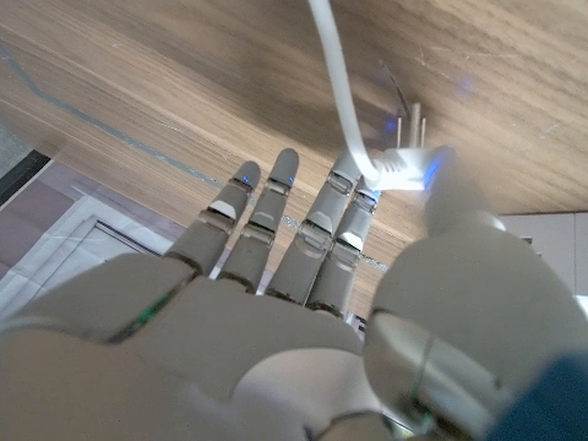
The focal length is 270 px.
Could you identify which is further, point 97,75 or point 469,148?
point 97,75

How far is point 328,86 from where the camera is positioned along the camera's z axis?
0.531 ft

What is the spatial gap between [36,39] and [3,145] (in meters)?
0.463

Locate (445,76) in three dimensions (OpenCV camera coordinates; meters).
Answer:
(0.073, -0.064, 0.127)

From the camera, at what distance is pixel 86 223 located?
1.877 ft

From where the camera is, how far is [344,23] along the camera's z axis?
0.132m

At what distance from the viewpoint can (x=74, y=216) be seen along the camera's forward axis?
0.576 meters

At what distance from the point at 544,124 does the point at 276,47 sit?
5.60 inches

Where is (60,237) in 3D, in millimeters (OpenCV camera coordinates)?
(-433, 30, 558)

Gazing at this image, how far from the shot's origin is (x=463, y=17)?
4.25 inches

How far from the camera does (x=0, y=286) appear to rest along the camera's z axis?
0.513 meters

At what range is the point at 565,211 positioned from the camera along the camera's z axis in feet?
0.487

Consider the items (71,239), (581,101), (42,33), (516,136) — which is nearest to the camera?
(581,101)

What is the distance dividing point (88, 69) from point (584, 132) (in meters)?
0.360

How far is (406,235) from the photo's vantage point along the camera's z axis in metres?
0.242
